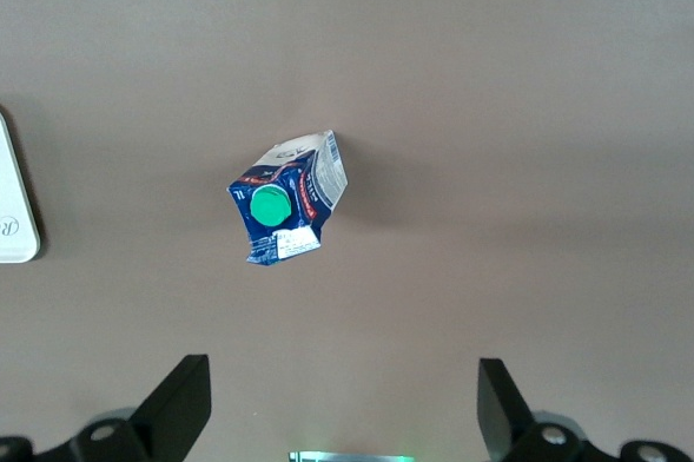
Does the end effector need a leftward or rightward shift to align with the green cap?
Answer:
Left.
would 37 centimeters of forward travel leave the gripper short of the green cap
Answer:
No.
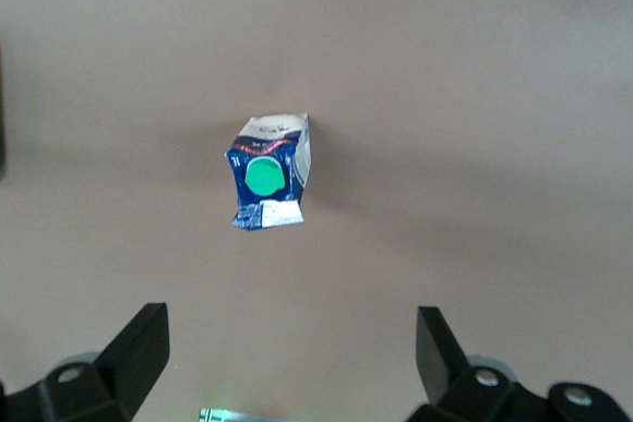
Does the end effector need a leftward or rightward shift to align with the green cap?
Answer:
Left.
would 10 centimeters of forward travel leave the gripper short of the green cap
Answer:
Yes.
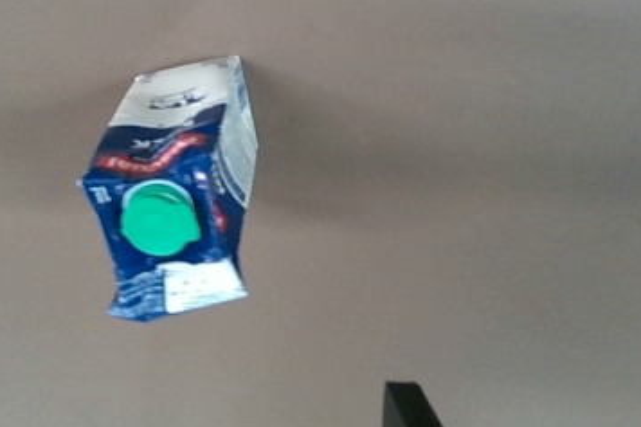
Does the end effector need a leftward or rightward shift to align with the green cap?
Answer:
Left.
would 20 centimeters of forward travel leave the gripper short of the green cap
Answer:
No.
